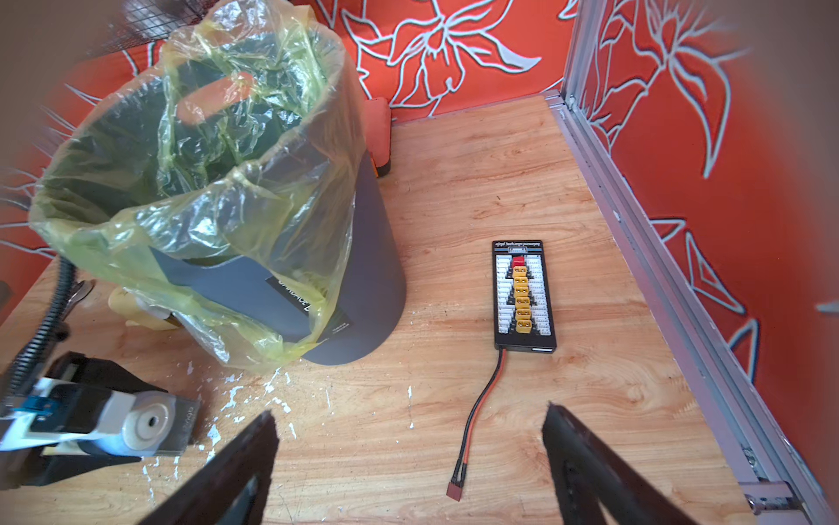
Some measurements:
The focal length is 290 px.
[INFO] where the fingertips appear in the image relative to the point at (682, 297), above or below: below
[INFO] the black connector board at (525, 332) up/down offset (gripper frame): 142 mm down
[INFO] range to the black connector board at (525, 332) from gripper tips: 288 mm
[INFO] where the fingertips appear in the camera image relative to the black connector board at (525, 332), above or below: below
